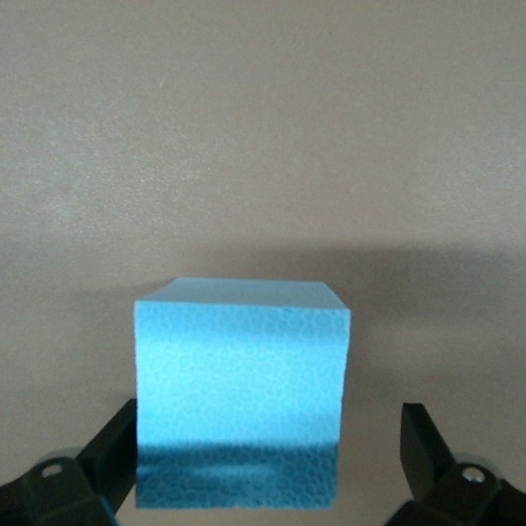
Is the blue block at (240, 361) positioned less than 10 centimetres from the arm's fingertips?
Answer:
yes
